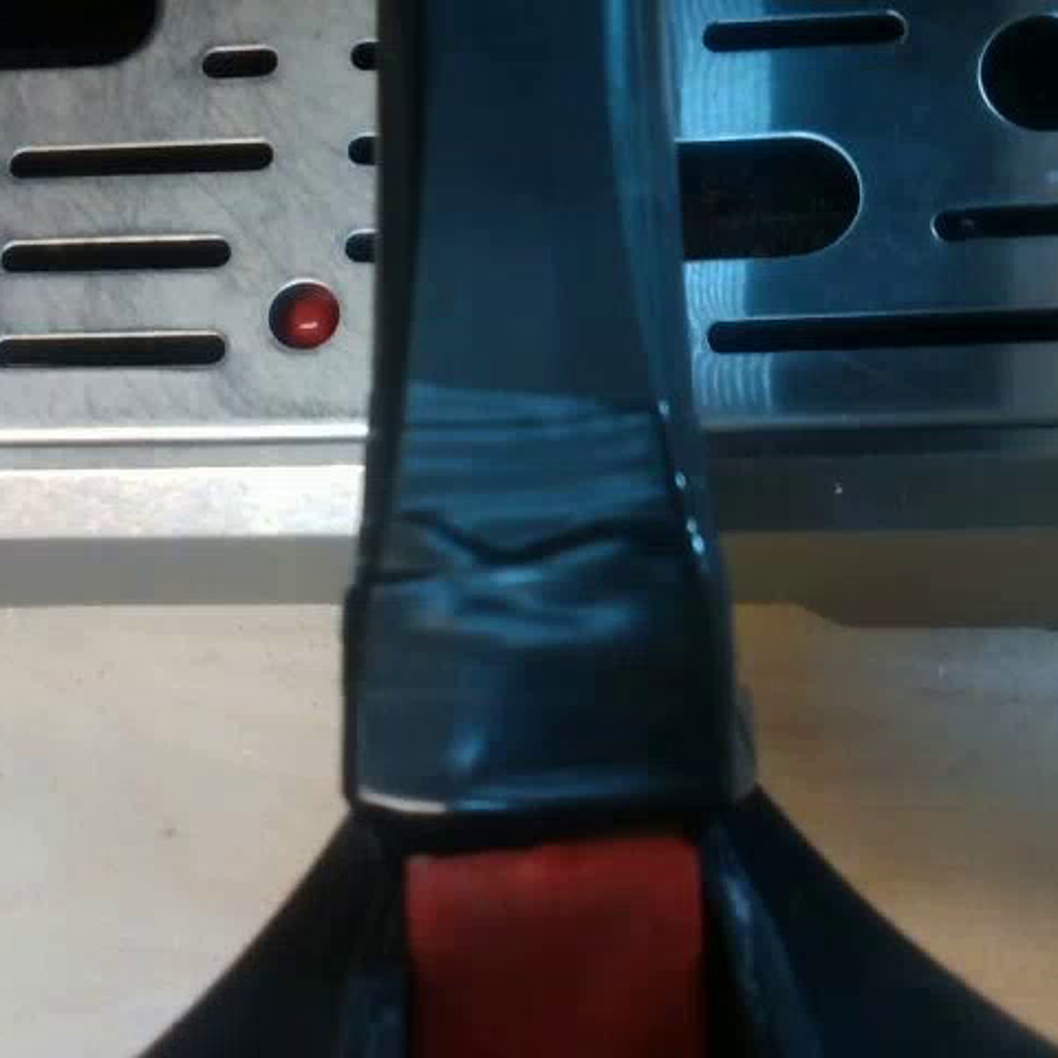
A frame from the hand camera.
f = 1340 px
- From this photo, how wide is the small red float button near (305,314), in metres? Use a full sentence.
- Measured across, the small red float button near (305,314) comes to 0.011 m.
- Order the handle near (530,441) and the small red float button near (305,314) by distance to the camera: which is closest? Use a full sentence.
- Between the handle near (530,441) and the small red float button near (305,314), the one that comes first in depth is the handle.
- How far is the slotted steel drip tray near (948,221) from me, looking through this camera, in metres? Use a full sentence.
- The slotted steel drip tray near (948,221) has a depth from the camera of 0.196 m.
